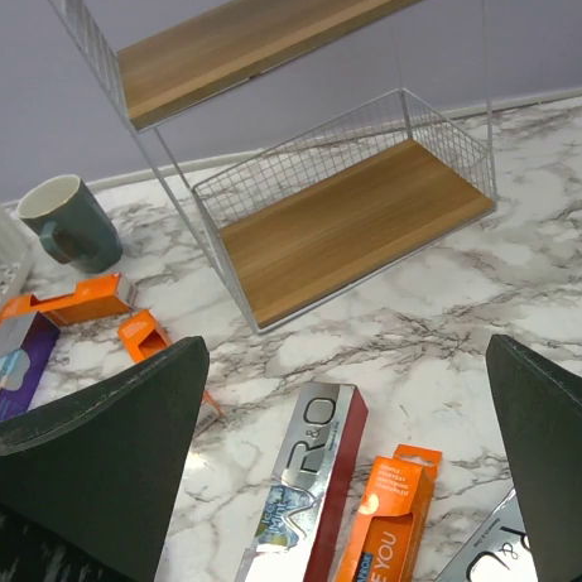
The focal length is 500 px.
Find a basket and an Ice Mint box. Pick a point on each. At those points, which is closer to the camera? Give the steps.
Basket: pixel (323, 210), depth ≈ 61.5 cm
Ice Mint box: pixel (292, 549), depth ≈ 32.8 cm
Comparison: 32.8 < 61.5
Answer: Ice Mint box
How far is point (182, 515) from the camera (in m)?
0.405
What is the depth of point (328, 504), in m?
0.351
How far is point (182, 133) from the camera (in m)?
0.783
